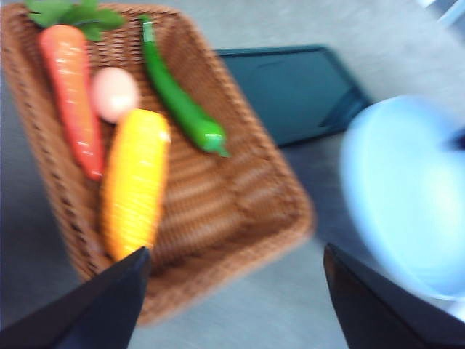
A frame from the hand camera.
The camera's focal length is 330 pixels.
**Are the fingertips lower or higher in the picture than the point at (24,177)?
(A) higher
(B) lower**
B

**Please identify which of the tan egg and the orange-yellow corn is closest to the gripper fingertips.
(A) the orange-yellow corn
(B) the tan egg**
A

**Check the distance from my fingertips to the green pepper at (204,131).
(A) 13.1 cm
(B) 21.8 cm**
B

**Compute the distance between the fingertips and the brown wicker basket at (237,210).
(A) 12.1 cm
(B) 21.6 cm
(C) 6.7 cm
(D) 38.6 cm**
B

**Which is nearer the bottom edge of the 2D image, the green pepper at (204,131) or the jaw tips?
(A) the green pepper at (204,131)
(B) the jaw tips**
B

